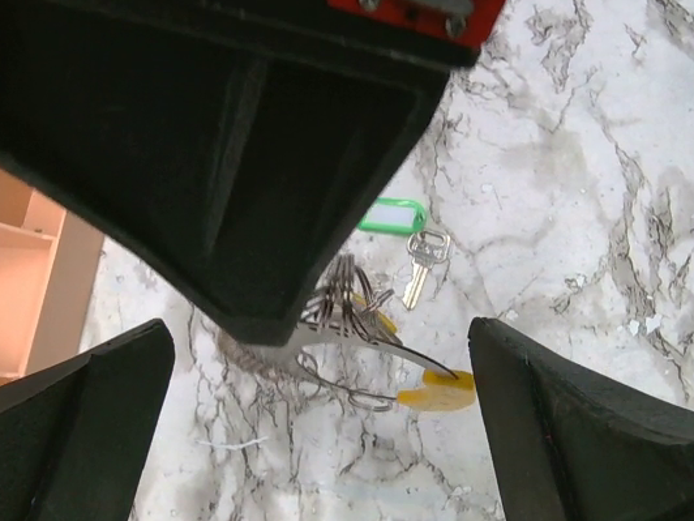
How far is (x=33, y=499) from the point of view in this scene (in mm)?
81

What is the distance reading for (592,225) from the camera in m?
0.31

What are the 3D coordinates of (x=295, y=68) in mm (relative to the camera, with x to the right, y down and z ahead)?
(-7, -27, 72)

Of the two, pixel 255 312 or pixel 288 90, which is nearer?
pixel 288 90

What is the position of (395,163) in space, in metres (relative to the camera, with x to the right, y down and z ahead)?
(0.007, -0.015, 0.077)

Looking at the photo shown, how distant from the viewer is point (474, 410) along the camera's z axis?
0.922 ft

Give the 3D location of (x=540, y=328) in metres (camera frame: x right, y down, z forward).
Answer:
(0.111, 0.039, 0.292)

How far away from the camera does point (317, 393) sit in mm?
292

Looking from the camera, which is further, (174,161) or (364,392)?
(364,392)

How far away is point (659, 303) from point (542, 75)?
0.551 ft

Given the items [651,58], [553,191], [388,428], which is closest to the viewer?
[388,428]

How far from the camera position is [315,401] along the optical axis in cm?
29.1

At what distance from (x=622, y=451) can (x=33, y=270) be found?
334mm

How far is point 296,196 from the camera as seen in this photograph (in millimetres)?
90

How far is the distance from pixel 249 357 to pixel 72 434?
0.21m

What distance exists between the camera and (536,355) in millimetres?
110

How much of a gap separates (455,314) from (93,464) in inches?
9.05

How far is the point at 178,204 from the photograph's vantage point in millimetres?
88

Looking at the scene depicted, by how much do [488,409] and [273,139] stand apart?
9.2cm

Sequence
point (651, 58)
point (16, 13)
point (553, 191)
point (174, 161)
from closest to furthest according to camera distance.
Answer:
point (16, 13) < point (174, 161) < point (553, 191) < point (651, 58)

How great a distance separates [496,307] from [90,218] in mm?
254

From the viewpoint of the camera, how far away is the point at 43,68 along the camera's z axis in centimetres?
6.8
